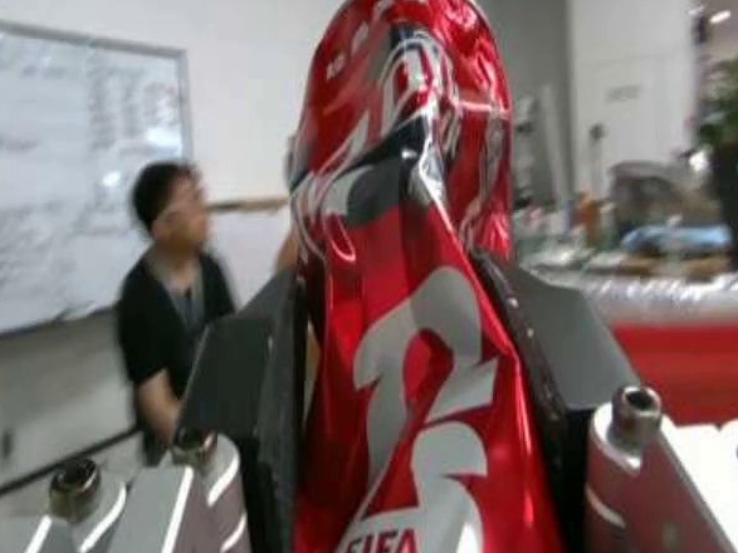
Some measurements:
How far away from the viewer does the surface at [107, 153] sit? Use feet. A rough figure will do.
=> About 9 ft
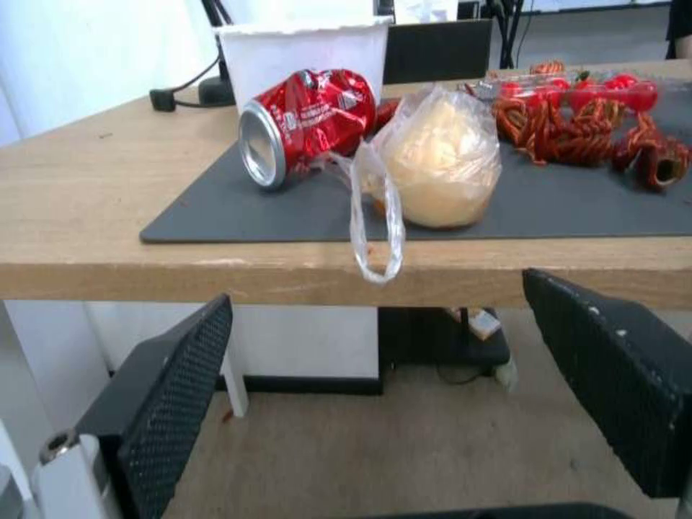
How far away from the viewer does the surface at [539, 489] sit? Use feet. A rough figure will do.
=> About 3 ft
